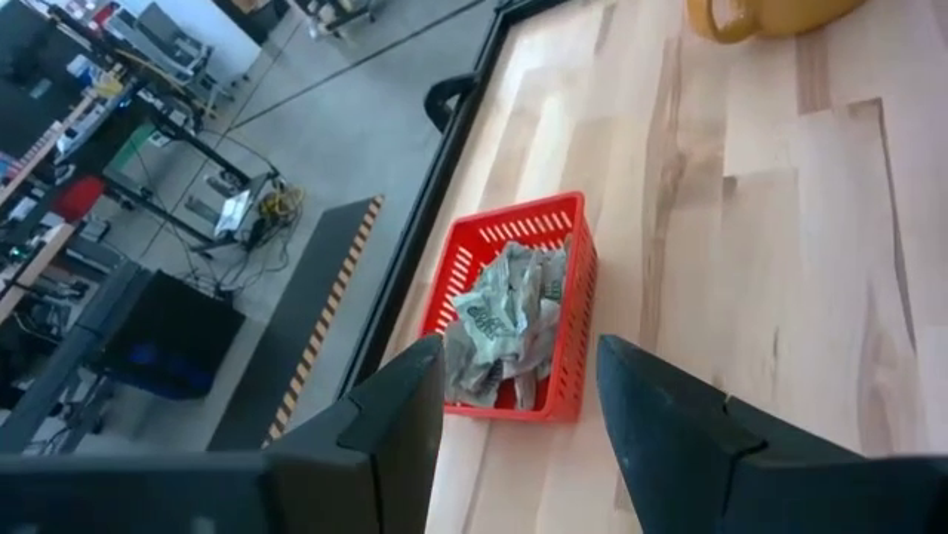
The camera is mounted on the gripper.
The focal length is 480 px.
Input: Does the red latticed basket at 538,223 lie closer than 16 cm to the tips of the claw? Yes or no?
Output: no
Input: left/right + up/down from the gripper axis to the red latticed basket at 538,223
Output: right 3.2 cm, down 3.1 cm
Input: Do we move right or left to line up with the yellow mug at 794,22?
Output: right
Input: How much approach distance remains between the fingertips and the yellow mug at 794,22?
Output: roughly 28.8 cm
